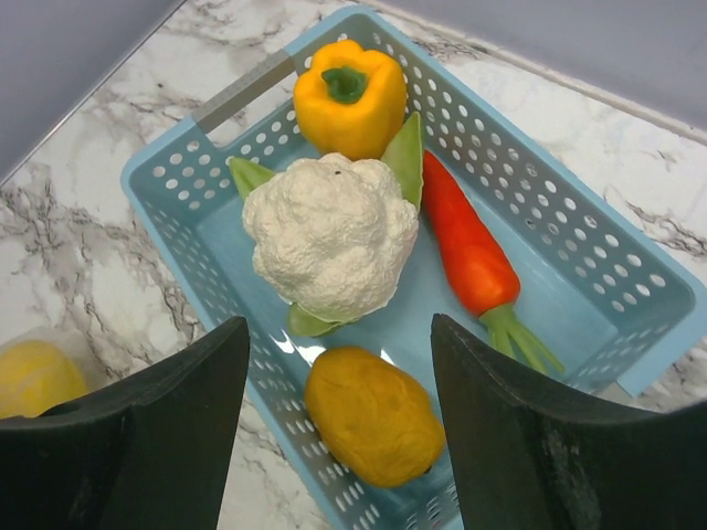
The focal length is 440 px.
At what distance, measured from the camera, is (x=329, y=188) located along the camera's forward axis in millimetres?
255

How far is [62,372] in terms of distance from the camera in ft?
0.978

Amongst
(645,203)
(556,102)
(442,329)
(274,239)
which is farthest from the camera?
(556,102)

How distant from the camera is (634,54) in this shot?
12.32 inches

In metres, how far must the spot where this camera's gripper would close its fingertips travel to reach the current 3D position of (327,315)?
0.115

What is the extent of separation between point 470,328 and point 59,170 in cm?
40.5

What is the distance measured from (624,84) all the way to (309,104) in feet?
0.815

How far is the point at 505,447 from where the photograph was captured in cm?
7.5

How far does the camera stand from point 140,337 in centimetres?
33.9

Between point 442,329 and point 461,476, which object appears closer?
point 461,476

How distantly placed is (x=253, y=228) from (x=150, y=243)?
0.140 metres

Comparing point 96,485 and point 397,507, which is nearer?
point 96,485

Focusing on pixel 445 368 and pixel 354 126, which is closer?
pixel 445 368

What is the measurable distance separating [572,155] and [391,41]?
162mm

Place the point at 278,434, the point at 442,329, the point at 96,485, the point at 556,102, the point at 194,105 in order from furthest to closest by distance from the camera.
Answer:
the point at 194,105
the point at 556,102
the point at 278,434
the point at 442,329
the point at 96,485

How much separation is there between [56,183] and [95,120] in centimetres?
7.4

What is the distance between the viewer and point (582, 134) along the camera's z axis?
0.335 meters

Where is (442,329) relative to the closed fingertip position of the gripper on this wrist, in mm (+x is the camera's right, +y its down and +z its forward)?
(31, -1, -22)

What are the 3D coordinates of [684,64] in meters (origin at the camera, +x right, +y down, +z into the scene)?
(0.227, -0.141, 0.297)

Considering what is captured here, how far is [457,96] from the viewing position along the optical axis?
26.9 centimetres

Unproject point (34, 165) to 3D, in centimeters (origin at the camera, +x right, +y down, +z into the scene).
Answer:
(-31.6, -10.0, 42.1)

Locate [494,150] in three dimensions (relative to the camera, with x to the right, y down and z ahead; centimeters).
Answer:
(8.7, -7.4, 27.4)

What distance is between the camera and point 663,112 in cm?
33.0

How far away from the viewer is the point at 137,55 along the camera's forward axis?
1.474ft

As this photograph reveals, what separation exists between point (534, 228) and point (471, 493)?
23.0cm

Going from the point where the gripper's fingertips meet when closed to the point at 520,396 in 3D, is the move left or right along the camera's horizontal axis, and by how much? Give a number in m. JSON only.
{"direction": "right", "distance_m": 0.035}

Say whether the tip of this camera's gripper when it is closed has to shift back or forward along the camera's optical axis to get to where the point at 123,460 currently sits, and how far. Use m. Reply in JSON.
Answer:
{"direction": "back", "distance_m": 0.081}
